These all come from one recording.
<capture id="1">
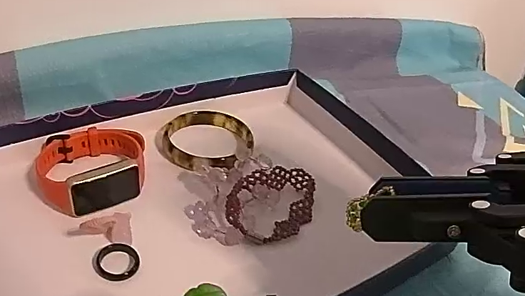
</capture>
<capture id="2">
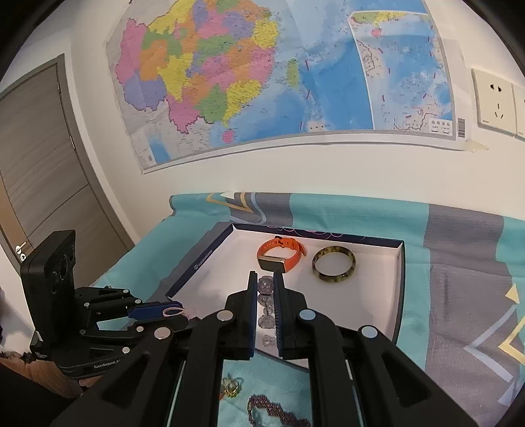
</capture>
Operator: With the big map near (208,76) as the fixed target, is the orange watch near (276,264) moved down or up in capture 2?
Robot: Up
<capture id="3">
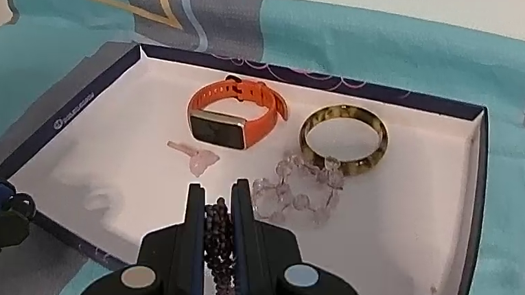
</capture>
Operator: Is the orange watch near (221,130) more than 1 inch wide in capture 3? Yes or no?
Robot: Yes
